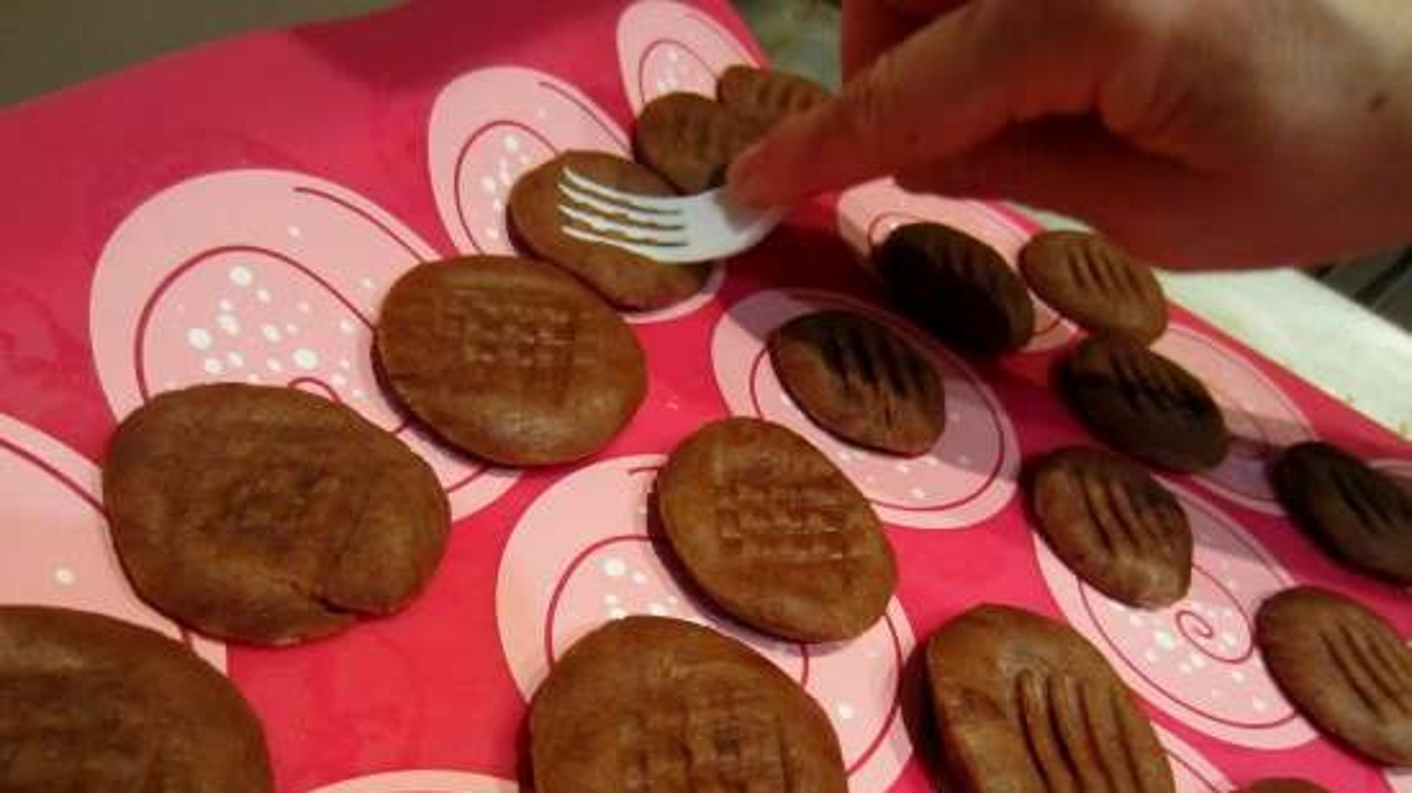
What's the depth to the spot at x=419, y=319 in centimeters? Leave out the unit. 28
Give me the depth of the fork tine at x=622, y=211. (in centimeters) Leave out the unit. 33
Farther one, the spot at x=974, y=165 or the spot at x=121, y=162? spot at x=974, y=165
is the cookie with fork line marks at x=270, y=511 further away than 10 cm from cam yep
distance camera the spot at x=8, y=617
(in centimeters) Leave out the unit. 22
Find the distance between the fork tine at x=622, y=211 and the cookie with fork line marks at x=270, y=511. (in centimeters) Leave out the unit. 11
